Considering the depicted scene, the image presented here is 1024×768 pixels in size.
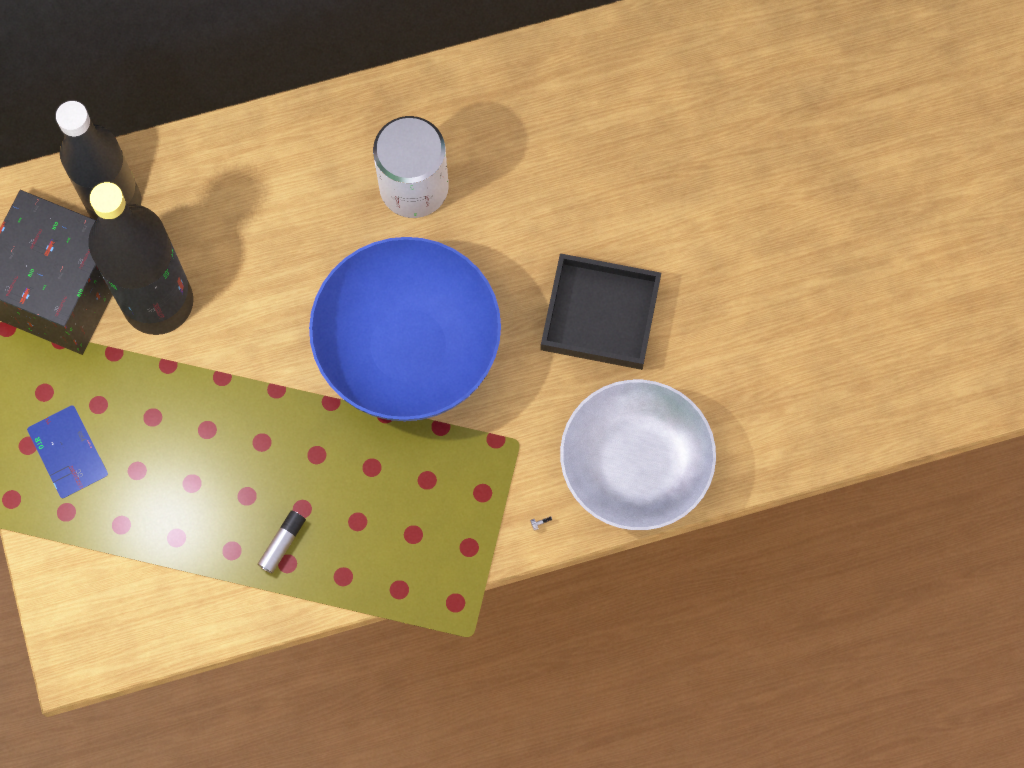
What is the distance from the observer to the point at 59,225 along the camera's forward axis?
90.15 inches

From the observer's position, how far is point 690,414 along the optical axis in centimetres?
230.4

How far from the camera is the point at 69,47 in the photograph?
2453 mm

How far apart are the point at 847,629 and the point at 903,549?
0.14 m

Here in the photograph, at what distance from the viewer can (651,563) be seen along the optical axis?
309.8 centimetres

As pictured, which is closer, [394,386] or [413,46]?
[394,386]

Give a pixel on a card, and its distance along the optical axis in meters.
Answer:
(67, 451), 2.323 meters

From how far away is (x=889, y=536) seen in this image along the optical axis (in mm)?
3107

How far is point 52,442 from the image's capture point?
232.6cm

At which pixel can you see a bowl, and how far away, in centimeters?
(638, 454), 231.6 centimeters

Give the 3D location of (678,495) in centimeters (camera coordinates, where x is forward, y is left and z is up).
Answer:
(229.5, -17.0, -11.4)

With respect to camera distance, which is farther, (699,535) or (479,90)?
(699,535)

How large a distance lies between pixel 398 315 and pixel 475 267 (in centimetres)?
10.8

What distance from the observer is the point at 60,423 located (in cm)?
233.2

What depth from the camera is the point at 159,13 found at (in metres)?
2.44

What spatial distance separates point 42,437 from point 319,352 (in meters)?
0.30

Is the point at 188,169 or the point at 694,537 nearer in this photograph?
the point at 188,169

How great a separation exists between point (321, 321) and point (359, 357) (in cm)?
5.9

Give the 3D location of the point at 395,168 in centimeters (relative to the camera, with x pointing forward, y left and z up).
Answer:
(229.3, 11.9, 22.0)
